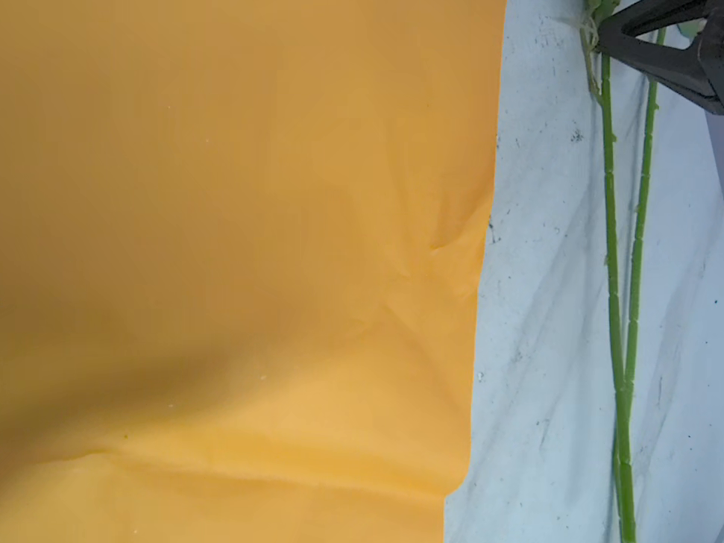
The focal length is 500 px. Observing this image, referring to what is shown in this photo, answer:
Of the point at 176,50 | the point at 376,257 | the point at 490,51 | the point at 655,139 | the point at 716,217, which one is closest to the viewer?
the point at 176,50

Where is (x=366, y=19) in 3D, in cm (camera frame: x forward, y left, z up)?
(21.2, -0.1, 9.3)

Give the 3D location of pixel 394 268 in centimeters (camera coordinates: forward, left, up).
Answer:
(20.4, -1.2, 0.0)

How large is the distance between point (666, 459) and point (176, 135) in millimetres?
356

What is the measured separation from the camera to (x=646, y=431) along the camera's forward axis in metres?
0.325

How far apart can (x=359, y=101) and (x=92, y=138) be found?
0.332 feet

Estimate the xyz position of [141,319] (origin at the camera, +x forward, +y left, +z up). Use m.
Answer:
(0.145, 0.065, -0.014)

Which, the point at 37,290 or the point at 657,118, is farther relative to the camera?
the point at 657,118

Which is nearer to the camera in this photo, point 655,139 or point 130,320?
point 130,320

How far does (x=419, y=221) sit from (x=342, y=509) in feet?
0.367

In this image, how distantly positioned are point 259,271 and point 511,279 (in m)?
0.140

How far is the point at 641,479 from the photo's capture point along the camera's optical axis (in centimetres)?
31.6

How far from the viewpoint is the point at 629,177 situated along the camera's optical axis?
340 millimetres

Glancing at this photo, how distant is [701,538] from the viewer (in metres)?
0.360

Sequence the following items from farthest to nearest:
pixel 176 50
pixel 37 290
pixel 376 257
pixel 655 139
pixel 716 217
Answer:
1. pixel 716 217
2. pixel 655 139
3. pixel 376 257
4. pixel 176 50
5. pixel 37 290

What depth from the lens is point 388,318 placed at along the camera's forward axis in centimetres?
19.8

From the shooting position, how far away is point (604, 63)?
1.076ft

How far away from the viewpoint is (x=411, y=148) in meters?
0.219

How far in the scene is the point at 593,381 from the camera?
294mm

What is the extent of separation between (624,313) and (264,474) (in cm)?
25.7

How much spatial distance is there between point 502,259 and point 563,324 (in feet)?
0.192

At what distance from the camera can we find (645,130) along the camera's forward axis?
35.7cm

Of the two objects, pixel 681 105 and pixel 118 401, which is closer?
pixel 118 401
